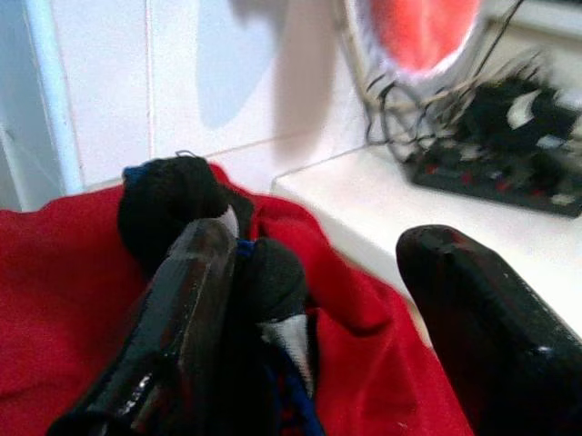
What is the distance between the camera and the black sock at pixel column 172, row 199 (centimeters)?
9.9 cm, roughly.
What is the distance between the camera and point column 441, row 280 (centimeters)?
Approximately 7.8 cm.
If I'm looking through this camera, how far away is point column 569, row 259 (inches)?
Somewhere near 16.6 in.
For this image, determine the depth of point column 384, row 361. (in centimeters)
11.1 cm or so.
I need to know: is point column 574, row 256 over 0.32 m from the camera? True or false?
True.
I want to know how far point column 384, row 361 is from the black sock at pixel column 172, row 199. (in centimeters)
It comes to 7.8 cm.
